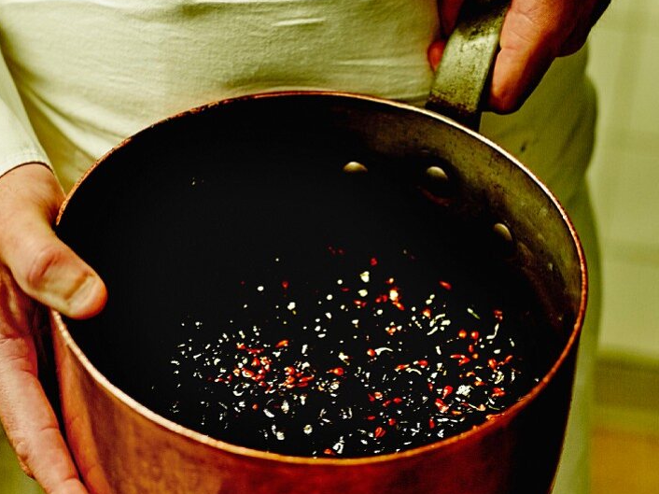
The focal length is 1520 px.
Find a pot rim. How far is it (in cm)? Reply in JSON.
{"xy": [329, 462], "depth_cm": 64.3}
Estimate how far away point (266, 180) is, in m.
0.918
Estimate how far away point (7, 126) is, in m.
0.840
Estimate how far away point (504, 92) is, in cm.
84.0
